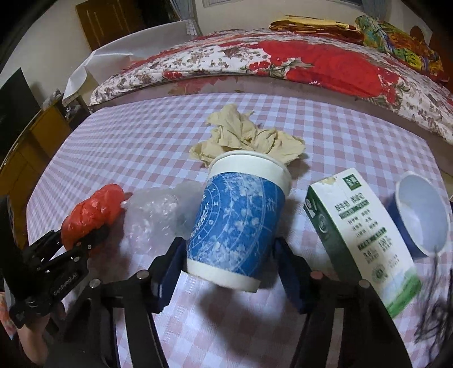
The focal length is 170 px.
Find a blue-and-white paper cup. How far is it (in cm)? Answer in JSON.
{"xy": [241, 209], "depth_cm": 9.5}
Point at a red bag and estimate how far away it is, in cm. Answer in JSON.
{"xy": [93, 212], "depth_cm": 15.6}
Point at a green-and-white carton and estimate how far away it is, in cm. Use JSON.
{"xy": [359, 232], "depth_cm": 9.6}
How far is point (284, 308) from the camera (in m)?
0.112
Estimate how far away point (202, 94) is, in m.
0.347
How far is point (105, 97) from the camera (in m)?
0.482
